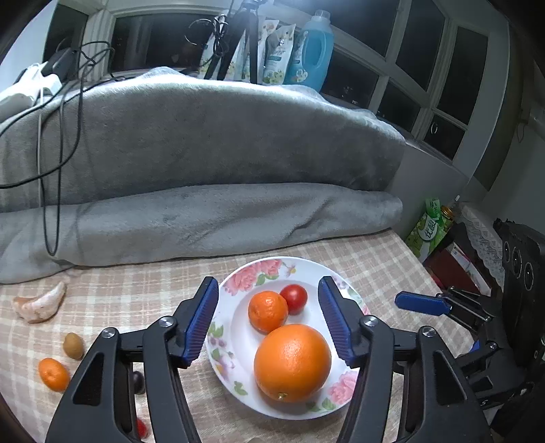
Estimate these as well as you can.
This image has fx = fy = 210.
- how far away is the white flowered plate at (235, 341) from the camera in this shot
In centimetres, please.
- 17.4 centimeters
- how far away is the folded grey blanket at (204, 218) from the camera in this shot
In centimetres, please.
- 24.0 centimeters
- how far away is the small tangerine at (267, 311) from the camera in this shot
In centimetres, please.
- 18.4 centimeters
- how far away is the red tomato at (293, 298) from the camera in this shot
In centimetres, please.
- 21.1 centimeters
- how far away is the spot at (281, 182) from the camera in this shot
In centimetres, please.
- 30.1 centimeters
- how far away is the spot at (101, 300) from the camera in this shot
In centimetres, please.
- 17.1 centimeters
